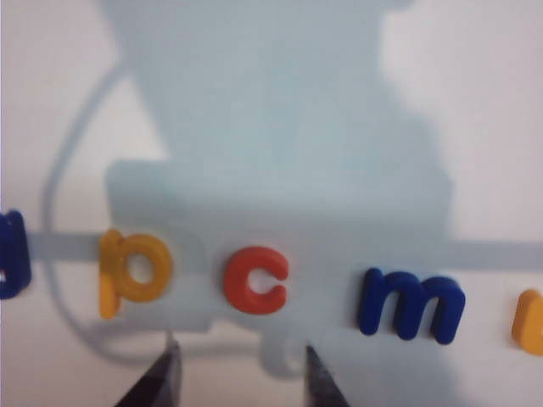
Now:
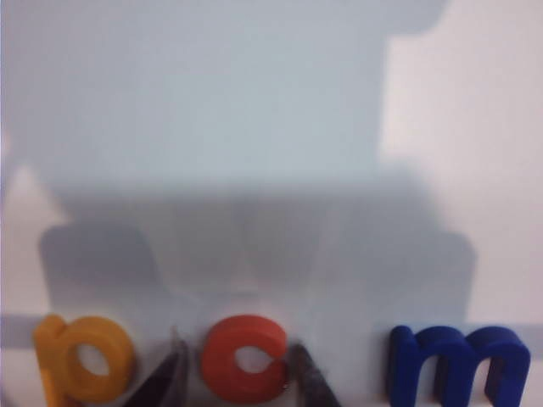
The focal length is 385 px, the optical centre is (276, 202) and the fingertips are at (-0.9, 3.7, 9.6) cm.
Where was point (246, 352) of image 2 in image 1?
[257, 272]
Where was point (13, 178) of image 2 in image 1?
[90, 126]
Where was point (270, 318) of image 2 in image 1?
[278, 250]
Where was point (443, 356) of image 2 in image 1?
[402, 293]
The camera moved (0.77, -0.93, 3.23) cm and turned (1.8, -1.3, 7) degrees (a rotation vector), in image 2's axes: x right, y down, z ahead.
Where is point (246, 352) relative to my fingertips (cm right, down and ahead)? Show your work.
Same point in image 1: (257, 272)
Lens distortion: small
Without the rotation = (257, 272) rotated by (-1.8, 1.3, -7) degrees = (275, 286)
Parallax in y = 286 − 352 = -66 px
Pixels from centre = 286 − 202 = 84 px
Depth = (focal length × move down − pixels from centre × move ahead) ÷ parallax = (385 × (-0.93) − 84 × 3.23) ÷ (-66) = (-358.05 − 271.32) ÷ (-66) = -629.37 ÷ (-66) = 9.5 cm
Right of the camera = (x − centre x) × depth ÷ focal length = (246 − 276) × 9.5 ÷ 385 = -0.7 cm
Down from the camera = (y − centre y) × depth ÷ focal length = (352 − 202) × 9.5 ÷ 385 = 3.7 cm
From the fingertips = (right, down, depth) − fingertips = (-0.7, 3.7, 9.5) − (-0.9, 3.7, 9.6) = (0.2, 0.0, -0.1) cm
Between the fingers? yes
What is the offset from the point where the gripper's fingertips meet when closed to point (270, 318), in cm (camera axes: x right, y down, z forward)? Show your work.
Same point in image 1: (278, 250)
Lens distortion: small
Without the rotation = (278, 250) rotated by (-1.8, 1.3, -7) degrees = (293, 261)
Parallax in y = 261 − 318 = -57 px
Pixels from centre = 261 − 202 = 59 px
Depth = (focal length × move down − pixels from centre × move ahead) ÷ parallax = (385 × (-0.93) − 59 × 3.23) ÷ (-57) = (-358.05 − 190.57) ÷ (-57) = -548.62 ÷ (-57) = 9.6 cm
Right of the camera = (x − centre x) × depth ÷ focal length = (270 − 276) × 9.6 ÷ 385 = -0.1 cm
Down from the camera = (y − centre y) × depth ÷ focal length = (318 − 202) × 9.6 ÷ 385 = 2.9 cm
From the fingertips = (right, down, depth) − fingertips = (-0.1, 2.9, 9.6) − (-0.9, 3.7, 9.6) = (0.8, -0.8, 0.0) cm
Between the fingers? yes
